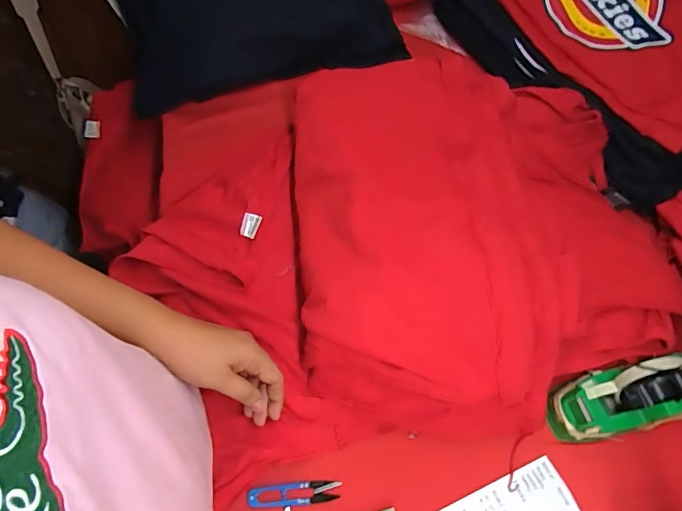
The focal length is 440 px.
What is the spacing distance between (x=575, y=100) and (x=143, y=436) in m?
0.681

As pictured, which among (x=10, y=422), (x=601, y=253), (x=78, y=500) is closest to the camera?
(x=10, y=422)

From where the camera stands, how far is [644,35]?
2.159 feet

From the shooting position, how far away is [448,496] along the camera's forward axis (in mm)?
489

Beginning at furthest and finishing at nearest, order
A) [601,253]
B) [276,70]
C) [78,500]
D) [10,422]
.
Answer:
1. [276,70]
2. [601,253]
3. [78,500]
4. [10,422]

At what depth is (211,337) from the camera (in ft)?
1.456

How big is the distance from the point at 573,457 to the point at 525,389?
0.395 feet

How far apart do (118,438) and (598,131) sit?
26.74 inches

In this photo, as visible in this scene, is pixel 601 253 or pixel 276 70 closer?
pixel 601 253

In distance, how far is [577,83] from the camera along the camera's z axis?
0.660 m

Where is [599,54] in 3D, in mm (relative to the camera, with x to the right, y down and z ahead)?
(396, -307, 677)

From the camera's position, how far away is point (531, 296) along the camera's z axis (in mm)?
481

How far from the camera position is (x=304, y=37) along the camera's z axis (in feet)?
2.468

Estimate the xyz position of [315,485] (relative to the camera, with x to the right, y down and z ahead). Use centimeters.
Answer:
(-2.9, 26.4, 49.9)

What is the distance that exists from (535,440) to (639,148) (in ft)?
1.350

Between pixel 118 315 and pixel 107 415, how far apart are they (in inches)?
5.98

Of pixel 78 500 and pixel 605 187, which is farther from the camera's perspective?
pixel 605 187

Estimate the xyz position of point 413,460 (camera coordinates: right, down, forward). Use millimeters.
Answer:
(85, 240, 507)

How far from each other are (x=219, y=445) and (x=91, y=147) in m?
0.700

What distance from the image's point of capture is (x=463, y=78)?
2.068 feet

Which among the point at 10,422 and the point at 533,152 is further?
the point at 533,152

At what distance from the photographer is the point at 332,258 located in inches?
20.57

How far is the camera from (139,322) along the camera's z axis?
42.0 centimetres
